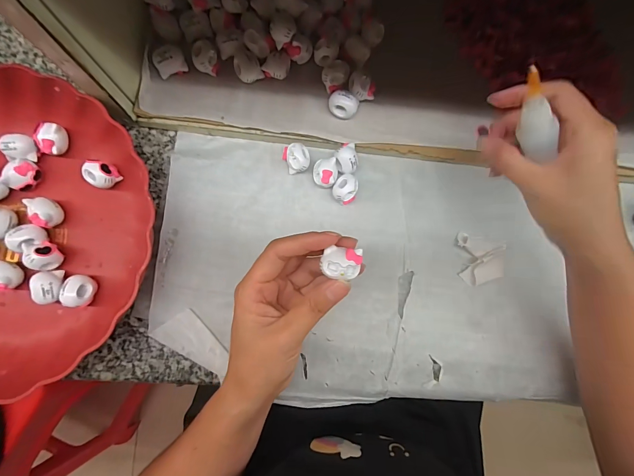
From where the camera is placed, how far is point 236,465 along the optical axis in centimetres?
24.3

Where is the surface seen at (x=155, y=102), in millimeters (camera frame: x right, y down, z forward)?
(-140, -117, 275)

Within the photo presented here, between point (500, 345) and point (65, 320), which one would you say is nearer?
point (65, 320)

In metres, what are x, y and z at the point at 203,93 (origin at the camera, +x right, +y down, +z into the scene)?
(-0.099, -0.127, 0.279)

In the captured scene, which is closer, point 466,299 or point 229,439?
point 229,439

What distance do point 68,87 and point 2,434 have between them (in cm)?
54.8

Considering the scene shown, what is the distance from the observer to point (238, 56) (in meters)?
0.272

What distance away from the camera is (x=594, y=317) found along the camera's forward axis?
8.88 inches

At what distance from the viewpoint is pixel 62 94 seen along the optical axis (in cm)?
25.2

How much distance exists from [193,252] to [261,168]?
96 millimetres

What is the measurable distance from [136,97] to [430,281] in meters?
0.301

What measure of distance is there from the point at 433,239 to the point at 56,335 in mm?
334

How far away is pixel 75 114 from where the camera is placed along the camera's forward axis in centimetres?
26.5

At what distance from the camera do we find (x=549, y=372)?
0.290 metres

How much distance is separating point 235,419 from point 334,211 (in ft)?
0.593

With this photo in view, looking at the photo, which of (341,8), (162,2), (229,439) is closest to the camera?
(229,439)

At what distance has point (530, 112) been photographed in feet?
0.646

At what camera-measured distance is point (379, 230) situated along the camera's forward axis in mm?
294

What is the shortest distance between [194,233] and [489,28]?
331 mm

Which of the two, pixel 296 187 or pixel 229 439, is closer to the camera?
pixel 229 439

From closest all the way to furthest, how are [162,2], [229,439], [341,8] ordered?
[229,439] → [162,2] → [341,8]

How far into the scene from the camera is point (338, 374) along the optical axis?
0.904 ft

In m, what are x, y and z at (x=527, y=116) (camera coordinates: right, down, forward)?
(0.132, -0.076, 0.199)
